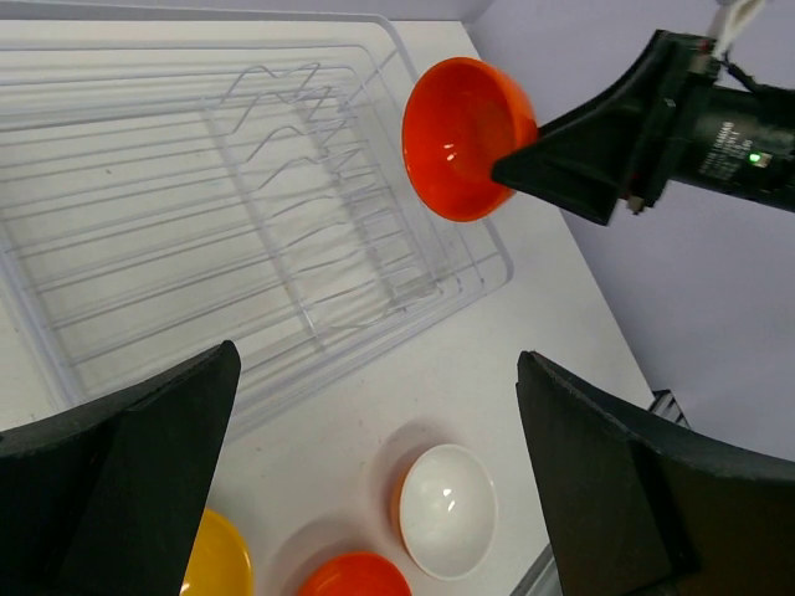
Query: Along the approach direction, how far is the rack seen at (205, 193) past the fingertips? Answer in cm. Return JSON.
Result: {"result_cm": 28.5}
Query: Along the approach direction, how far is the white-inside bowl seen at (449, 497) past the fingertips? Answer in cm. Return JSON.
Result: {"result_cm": 8.1}
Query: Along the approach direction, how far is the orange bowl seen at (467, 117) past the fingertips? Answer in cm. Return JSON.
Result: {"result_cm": 24.8}
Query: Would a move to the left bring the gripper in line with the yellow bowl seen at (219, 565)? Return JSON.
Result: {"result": true}
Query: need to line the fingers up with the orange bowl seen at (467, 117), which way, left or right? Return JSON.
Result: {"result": "right"}
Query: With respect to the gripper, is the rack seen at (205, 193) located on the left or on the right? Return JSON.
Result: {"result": "left"}
